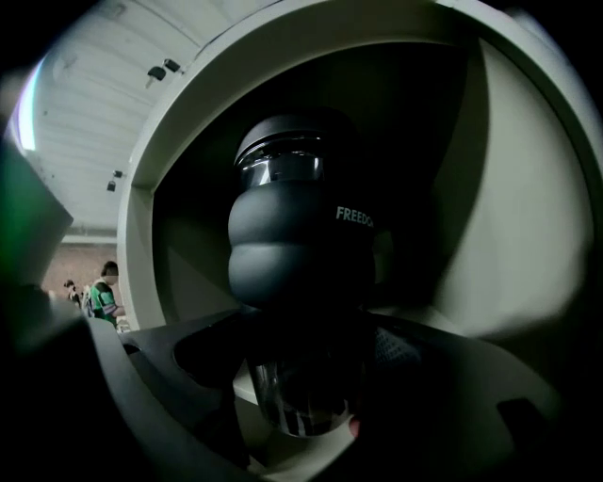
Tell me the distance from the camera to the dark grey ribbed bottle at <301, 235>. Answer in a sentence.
It's 0.067m away.

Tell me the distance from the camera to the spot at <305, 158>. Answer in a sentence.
It's 0.073m away.

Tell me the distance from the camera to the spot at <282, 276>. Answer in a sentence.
It's 0.066m away.

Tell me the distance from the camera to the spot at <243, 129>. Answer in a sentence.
It's 0.089m away.

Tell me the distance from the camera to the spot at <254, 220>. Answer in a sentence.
It's 0.072m away.

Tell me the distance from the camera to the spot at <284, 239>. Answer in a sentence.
It's 0.068m away.

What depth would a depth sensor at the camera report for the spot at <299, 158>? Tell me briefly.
Roughly 0.073m from the viewpoint.

